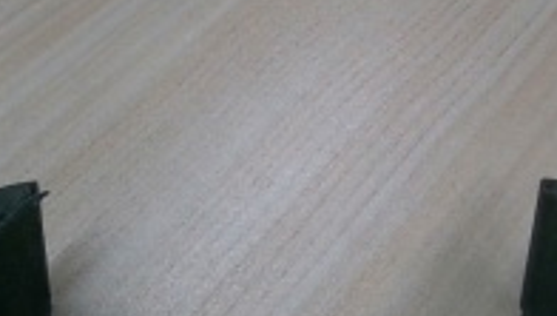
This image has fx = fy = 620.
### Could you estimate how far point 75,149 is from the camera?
The range from the camera to point 75,149 is 117mm.

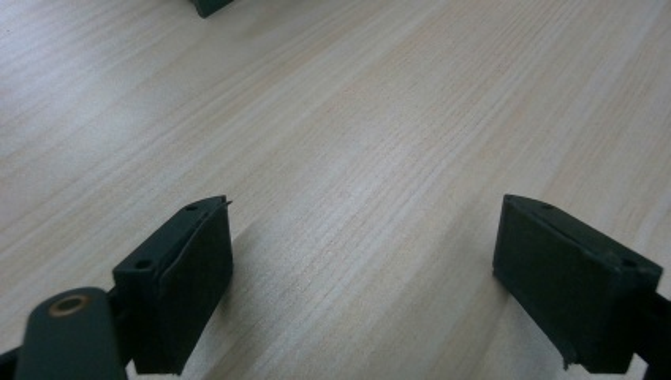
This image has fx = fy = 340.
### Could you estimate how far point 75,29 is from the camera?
The range from the camera to point 75,29 is 159mm.

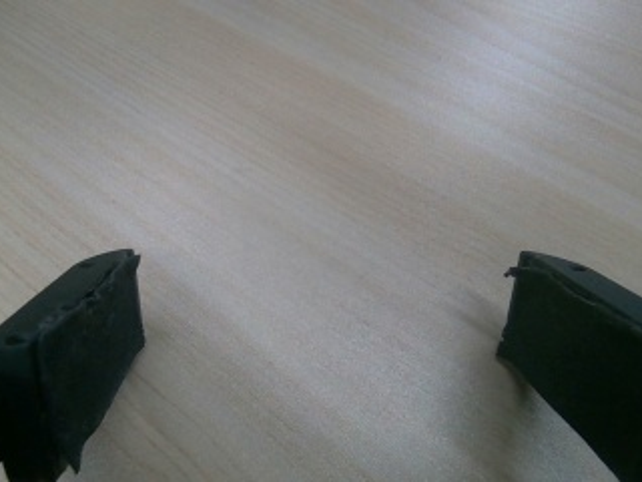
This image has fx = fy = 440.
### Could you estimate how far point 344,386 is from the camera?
The range from the camera to point 344,386 is 98mm.

